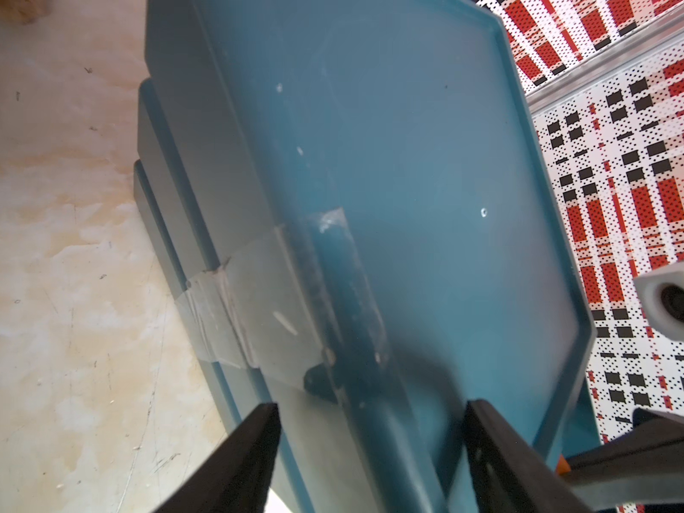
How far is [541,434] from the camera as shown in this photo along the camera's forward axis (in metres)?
0.123

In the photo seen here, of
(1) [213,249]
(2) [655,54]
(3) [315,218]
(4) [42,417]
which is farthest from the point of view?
(2) [655,54]

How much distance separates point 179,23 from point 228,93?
2.9cm

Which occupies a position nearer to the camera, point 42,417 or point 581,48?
point 42,417

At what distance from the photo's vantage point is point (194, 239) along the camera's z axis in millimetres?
138

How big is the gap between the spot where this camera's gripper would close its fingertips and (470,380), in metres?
0.039

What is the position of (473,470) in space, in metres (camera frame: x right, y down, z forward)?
(0.040, 0.061, 0.084)

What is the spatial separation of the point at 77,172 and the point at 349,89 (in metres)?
0.236

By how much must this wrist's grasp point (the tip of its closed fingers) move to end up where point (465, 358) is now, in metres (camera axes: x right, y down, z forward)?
(0.036, -0.015, 0.005)

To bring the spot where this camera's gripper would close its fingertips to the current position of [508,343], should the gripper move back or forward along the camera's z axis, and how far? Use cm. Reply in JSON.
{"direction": "forward", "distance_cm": 2.5}

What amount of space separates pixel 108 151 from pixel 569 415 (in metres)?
0.343

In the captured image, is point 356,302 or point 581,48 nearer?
point 356,302

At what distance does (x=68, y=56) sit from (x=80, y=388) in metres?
0.226

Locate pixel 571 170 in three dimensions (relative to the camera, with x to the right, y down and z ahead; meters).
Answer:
(0.489, -0.171, 0.566)

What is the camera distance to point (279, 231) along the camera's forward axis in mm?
71

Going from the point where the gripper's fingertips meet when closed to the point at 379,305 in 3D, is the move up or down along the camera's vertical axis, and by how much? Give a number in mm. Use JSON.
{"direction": "up", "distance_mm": 36}

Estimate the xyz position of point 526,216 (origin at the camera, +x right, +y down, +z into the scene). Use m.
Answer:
(0.106, -0.021, 0.156)

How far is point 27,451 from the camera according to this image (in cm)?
18.9

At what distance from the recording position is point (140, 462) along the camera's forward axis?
21.6 centimetres

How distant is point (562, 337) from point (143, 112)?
245 mm

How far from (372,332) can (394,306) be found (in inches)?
0.67

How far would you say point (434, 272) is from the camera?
3.85 inches

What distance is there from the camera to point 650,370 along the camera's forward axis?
0.474 m

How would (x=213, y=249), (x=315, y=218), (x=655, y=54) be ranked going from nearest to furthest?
(x=315, y=218) < (x=213, y=249) < (x=655, y=54)

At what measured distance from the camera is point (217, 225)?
10.2 centimetres

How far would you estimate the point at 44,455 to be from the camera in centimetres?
19.3

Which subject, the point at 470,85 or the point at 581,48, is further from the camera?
the point at 581,48
